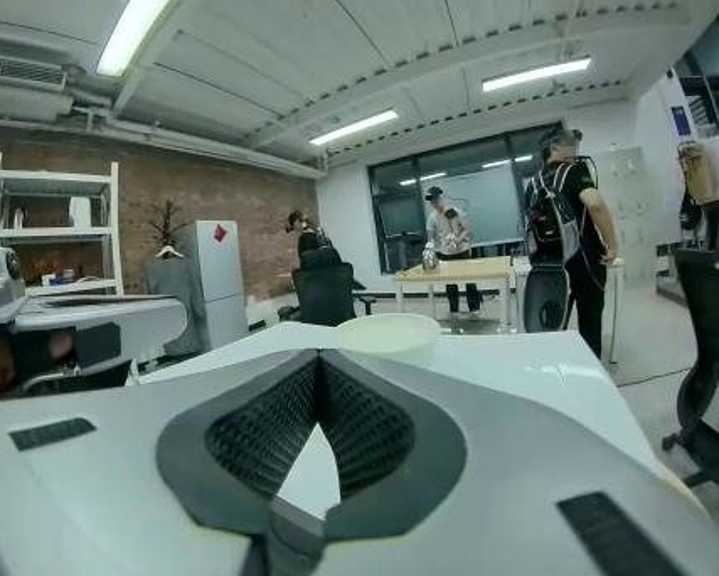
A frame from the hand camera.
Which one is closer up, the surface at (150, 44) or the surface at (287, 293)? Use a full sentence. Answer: In this photo, of the surface at (150, 44) and the surface at (287, 293), the one closer to the camera is the surface at (150, 44).
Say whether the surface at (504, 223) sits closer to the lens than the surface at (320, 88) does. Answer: No
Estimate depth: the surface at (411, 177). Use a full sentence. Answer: The estimated depth of the surface at (411, 177) from the camera is 4.24 m.
